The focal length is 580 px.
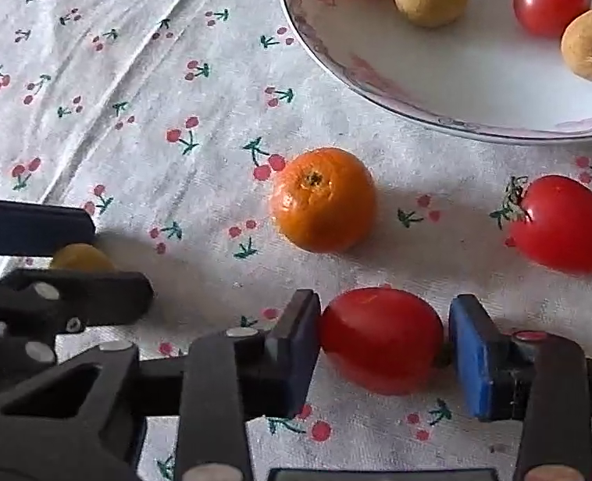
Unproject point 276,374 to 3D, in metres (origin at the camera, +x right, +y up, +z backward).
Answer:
(-0.004, -0.024, -0.101)

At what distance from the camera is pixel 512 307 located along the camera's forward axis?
16.8 cm

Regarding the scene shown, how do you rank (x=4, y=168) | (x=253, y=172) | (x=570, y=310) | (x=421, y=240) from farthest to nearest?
1. (x=4, y=168)
2. (x=253, y=172)
3. (x=421, y=240)
4. (x=570, y=310)

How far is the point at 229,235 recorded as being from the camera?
20.1cm

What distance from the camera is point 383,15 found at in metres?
0.208

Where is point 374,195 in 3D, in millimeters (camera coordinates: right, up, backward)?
(24, 14, -176)

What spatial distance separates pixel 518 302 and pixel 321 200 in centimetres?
6.7

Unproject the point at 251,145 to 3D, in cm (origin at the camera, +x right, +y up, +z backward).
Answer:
(-1.7, 3.5, -21.4)

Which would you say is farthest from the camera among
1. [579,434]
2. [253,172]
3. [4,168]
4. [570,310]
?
[4,168]

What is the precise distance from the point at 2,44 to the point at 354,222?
226mm

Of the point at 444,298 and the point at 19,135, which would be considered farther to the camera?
the point at 19,135

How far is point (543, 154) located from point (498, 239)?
0.036m

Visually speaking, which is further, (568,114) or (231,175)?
(231,175)

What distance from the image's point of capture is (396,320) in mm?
134

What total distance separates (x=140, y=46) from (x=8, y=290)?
0.150m

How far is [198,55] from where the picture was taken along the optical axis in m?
0.238

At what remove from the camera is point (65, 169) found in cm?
23.0

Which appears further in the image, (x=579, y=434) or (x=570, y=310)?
(x=570, y=310)

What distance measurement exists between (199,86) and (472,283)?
13.4 cm

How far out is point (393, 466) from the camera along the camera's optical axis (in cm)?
15.9

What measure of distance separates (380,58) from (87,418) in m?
0.165

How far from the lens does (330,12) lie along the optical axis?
7.99 inches

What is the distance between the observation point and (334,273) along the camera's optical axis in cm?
18.6
